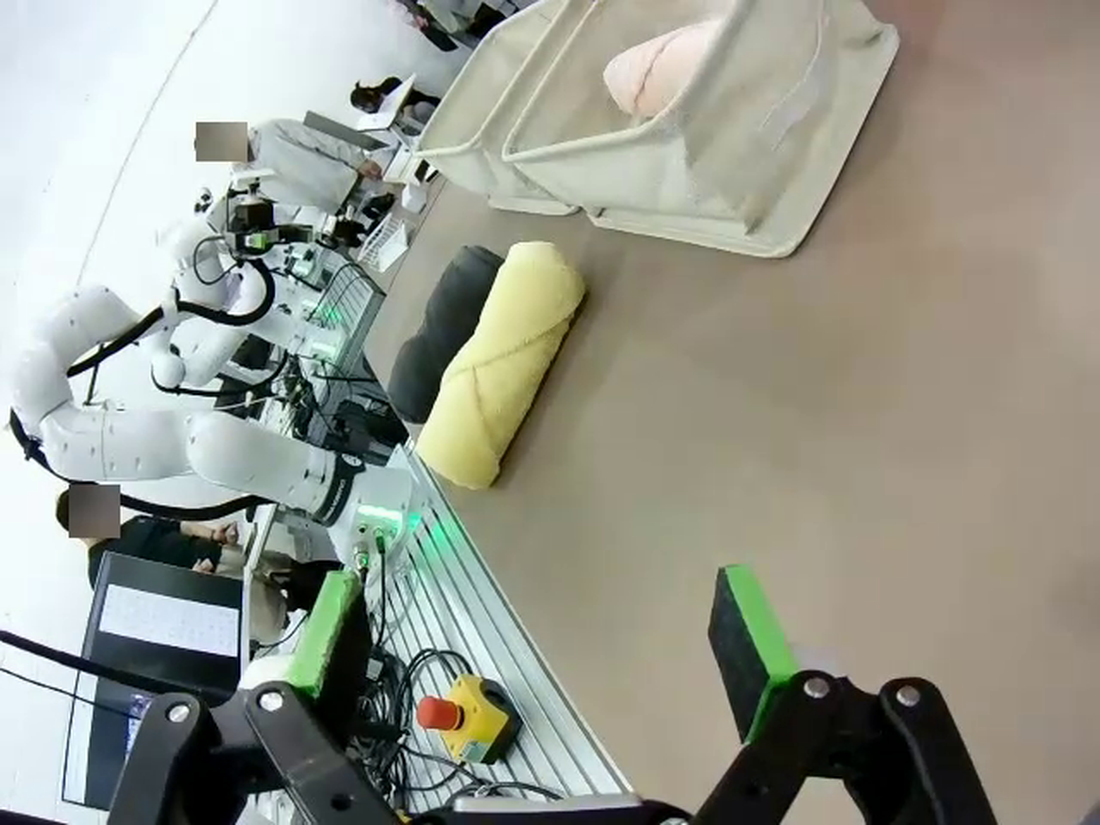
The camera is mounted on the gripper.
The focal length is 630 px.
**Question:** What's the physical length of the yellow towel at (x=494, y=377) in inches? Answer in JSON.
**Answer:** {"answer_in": 8.6}

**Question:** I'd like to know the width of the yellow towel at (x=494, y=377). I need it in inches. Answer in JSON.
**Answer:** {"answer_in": 2.8}

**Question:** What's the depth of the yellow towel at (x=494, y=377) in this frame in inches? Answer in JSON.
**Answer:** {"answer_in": 20.9}

